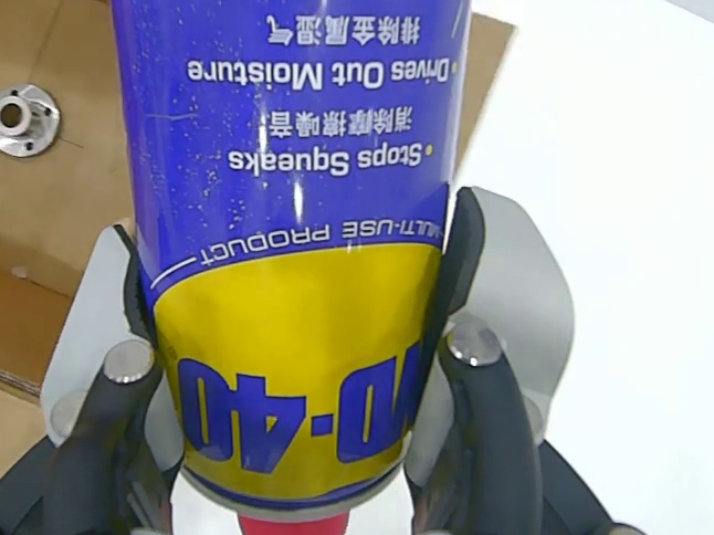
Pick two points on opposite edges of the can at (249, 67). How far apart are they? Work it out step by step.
Physical span ≈ 5.5 cm
Edge pixels: (119, 67), (463, 67)
Apparent span = 463 − 119 = 344 px
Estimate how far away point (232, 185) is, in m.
0.080
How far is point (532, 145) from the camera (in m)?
0.401
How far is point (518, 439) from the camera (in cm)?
7.1
